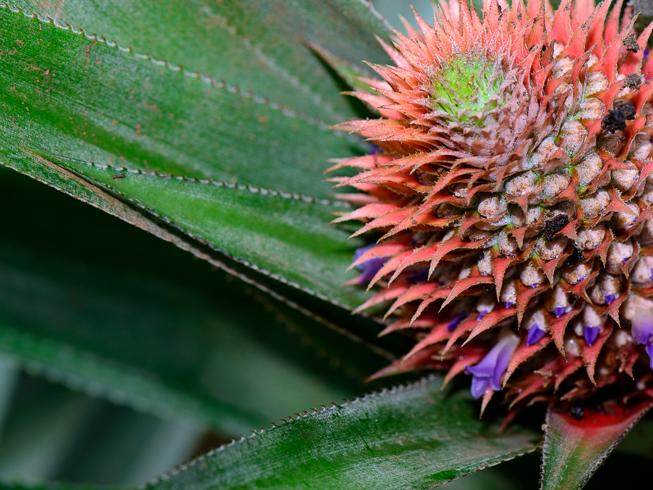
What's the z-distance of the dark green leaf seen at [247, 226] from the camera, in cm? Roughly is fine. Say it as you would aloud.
twenty centimetres
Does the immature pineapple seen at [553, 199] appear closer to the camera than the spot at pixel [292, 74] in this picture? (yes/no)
yes
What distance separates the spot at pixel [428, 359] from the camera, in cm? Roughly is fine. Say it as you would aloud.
twenty-two centimetres
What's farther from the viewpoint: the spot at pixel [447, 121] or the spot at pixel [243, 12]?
the spot at pixel [243, 12]
